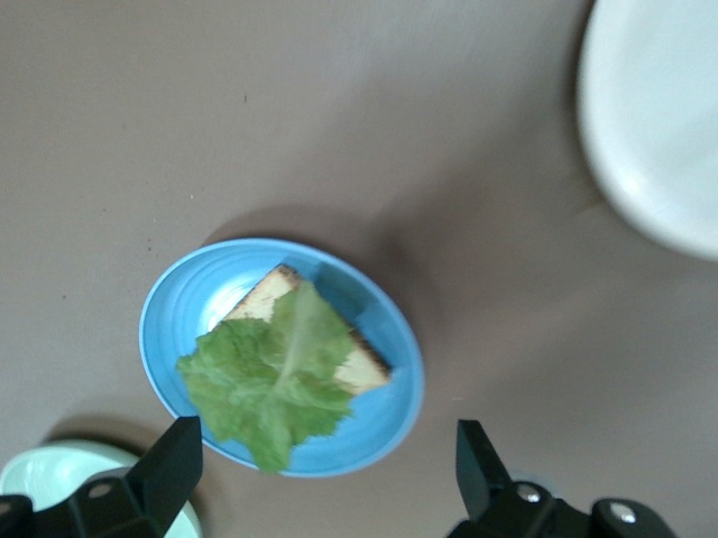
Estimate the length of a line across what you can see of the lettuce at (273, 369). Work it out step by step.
Physical size ≈ 10.0 cm
Opposite edges: (238, 319), (319, 435)
Apparent size = √((319 − 238)² + (435 − 319)²) = 141 px
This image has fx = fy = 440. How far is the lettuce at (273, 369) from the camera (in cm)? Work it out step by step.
Distance from the camera = focal length × physical size / apparent size = 440 × 10.0 / 141 = 31.2 cm
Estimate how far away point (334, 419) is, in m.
0.302
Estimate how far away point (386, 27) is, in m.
0.223
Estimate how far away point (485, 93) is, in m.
0.228
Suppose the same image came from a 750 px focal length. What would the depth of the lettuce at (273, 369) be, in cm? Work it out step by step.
Distance from the camera = focal length × physical size / apparent size = 750 × 10.0 / 141 = 53.2 cm
